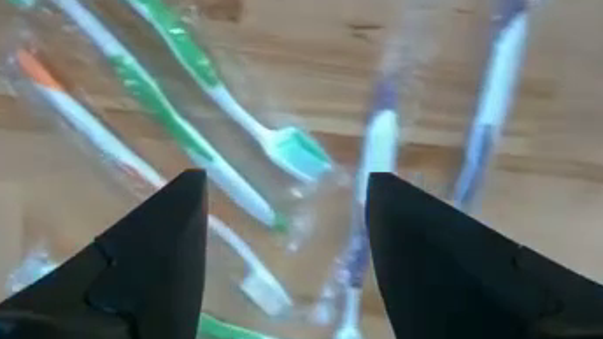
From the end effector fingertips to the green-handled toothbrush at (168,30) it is 11.1 cm.
